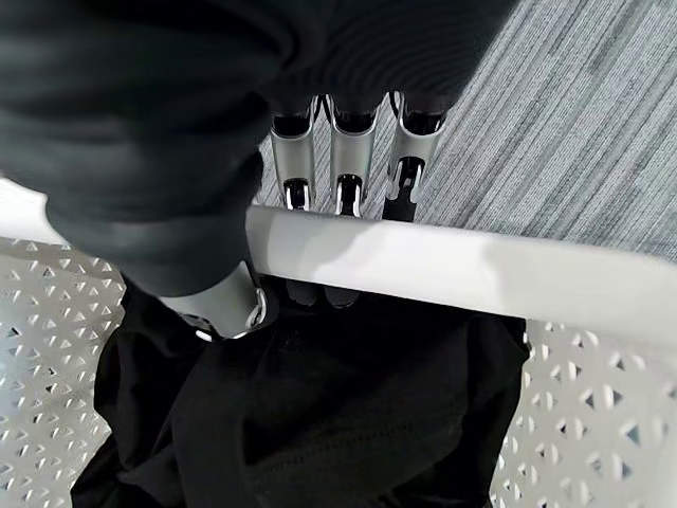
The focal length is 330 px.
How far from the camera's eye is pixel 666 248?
51.3 centimetres

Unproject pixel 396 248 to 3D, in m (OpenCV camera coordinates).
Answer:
(0.019, -0.005, 0.084)

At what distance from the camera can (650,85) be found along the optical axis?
0.492m

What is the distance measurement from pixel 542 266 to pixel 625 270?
1.6 centimetres

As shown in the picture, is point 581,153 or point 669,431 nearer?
point 669,431

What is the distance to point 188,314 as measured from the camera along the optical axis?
0.078 meters

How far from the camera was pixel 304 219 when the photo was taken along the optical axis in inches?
3.58

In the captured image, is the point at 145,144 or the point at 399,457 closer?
the point at 145,144

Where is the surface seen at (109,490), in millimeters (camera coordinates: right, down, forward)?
(-128, 134, 202)

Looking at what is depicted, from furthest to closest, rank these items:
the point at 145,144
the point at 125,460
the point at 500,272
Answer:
1. the point at 125,460
2. the point at 500,272
3. the point at 145,144

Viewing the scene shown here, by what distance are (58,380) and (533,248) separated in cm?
24.5

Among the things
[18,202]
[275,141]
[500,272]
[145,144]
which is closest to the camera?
[145,144]

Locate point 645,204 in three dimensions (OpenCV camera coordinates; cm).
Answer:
(50.3, -10.1, 51.3)

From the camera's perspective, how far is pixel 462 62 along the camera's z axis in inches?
2.56

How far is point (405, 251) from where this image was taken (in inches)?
3.29

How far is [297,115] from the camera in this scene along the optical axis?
112mm

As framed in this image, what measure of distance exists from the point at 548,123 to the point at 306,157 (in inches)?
22.45

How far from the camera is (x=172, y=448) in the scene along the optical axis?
15.5 cm

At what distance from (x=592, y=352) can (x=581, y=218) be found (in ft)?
1.774

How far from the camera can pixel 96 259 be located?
0.613 ft

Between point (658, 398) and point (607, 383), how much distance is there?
16 millimetres

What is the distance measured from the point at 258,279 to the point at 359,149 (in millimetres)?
76

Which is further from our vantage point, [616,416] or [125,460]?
[125,460]
